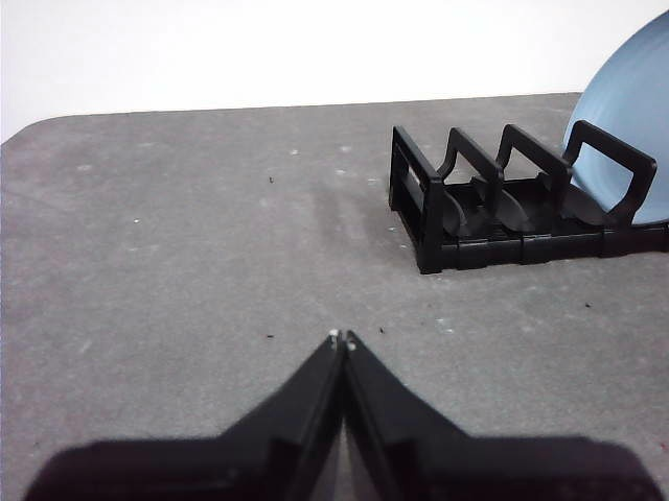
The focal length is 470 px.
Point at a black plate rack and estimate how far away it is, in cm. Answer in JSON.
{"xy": [491, 219], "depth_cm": 36.0}
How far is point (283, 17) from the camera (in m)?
0.690
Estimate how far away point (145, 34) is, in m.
0.676
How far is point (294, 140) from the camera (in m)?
0.615
